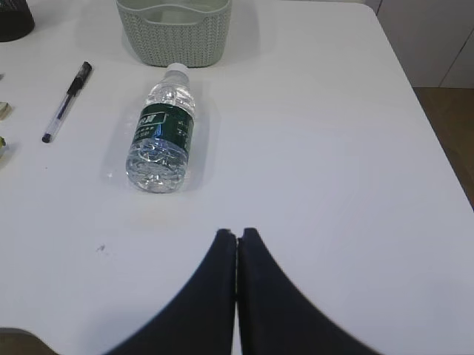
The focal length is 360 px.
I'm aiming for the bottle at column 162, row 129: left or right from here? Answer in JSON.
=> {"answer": "left"}
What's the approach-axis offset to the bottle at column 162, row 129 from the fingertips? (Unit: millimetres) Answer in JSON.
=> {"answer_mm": 258}
